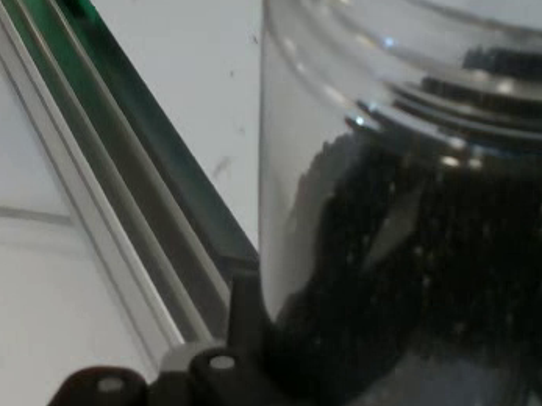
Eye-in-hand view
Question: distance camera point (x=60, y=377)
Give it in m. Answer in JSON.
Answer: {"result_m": 0.634}

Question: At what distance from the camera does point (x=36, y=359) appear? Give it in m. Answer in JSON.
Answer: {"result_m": 0.640}

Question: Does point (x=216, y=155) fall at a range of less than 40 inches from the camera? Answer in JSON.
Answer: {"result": true}

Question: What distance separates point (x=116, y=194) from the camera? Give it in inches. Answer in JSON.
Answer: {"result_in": 25.9}

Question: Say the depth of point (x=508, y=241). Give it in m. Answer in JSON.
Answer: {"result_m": 0.118}

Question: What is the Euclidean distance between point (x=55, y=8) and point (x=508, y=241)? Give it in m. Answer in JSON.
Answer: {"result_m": 0.741}

